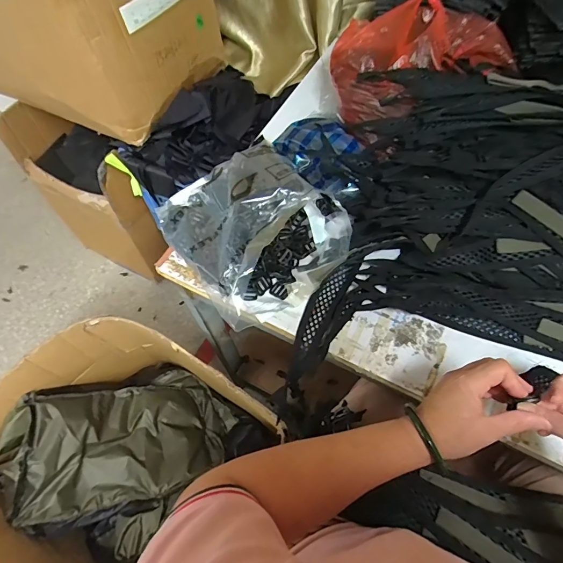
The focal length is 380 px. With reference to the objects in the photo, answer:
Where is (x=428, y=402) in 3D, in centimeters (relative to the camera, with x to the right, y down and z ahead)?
(14.8, 12.2, 37.7)

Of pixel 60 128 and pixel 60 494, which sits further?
pixel 60 128

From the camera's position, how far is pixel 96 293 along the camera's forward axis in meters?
1.422

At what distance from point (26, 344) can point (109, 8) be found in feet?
3.713

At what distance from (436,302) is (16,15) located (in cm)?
94.8

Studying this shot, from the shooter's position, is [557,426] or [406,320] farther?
[406,320]

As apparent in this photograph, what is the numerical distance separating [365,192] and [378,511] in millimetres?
454

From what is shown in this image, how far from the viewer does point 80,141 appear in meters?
1.267

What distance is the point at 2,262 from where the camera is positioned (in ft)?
4.836

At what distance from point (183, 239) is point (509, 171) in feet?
1.597

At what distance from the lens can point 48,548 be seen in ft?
2.600

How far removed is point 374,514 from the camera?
471mm

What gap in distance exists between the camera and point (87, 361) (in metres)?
0.970

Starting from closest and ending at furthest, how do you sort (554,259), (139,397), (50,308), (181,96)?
(554,259) < (181,96) < (139,397) < (50,308)

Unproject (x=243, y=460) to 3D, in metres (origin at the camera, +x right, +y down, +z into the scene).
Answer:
(-0.035, 0.164, 0.345)

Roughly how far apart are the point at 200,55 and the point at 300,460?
0.958 metres

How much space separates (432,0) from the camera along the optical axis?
0.624m

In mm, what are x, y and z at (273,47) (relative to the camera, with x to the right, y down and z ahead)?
(-23, -650, 1042)

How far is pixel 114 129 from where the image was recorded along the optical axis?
2.979 feet

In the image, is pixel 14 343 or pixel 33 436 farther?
pixel 14 343

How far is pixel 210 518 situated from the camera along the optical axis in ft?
0.860

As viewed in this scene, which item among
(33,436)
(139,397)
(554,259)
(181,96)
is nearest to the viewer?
(554,259)

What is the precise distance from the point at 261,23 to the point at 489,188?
861 mm
